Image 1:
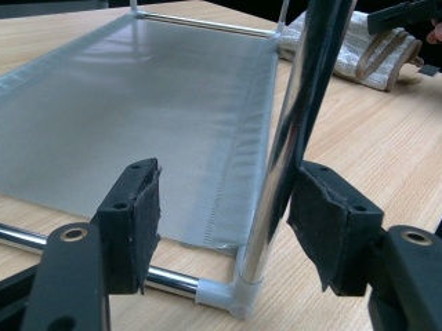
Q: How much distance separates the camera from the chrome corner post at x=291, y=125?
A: 3.2 inches.
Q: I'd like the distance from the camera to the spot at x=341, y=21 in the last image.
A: 2.6 inches.
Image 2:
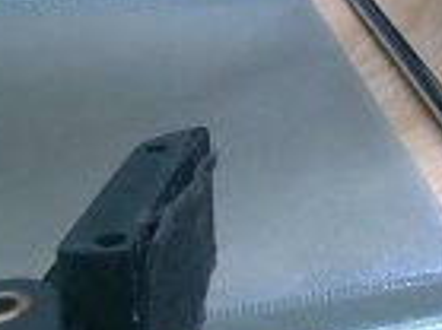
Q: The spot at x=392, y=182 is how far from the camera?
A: 9.5 inches.
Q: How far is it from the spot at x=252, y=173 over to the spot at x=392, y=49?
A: 4.4 inches.
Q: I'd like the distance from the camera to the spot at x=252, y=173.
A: 9.8 inches.
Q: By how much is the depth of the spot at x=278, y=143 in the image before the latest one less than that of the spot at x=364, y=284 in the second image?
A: 4.5 inches.
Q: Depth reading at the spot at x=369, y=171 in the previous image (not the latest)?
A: 9.9 inches.
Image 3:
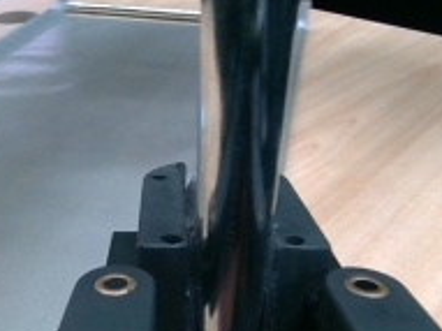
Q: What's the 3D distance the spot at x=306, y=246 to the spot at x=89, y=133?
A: 10.3 inches.
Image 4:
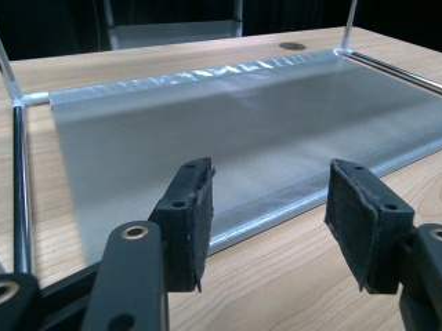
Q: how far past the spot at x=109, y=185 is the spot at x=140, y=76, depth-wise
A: 6.7 inches.
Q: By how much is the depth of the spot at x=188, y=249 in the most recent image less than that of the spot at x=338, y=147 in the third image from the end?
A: 7.2 inches.
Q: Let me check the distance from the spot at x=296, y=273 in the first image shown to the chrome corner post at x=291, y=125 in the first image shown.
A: 4.4 inches.
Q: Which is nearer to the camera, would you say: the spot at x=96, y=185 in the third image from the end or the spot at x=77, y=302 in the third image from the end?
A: The spot at x=77, y=302 in the third image from the end.
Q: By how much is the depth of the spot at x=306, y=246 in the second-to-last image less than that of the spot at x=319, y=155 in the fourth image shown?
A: 7.3 inches.
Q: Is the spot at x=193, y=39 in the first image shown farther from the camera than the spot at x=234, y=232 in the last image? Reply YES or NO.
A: YES.
